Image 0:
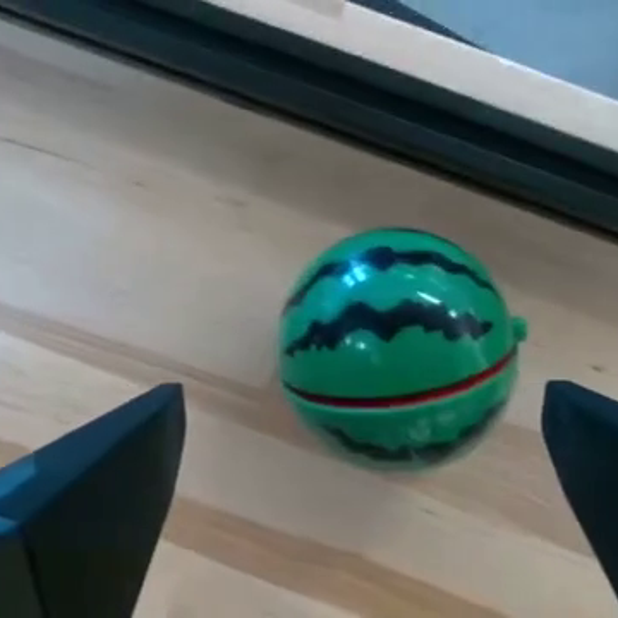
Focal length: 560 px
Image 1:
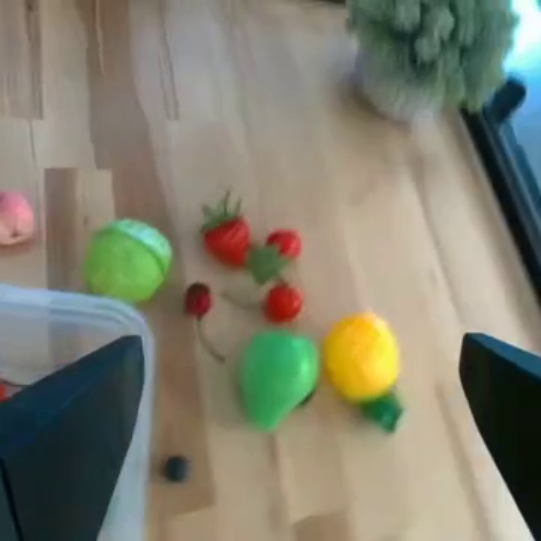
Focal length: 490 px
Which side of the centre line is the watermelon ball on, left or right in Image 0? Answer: Right.
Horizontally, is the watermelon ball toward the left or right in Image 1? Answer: Left.
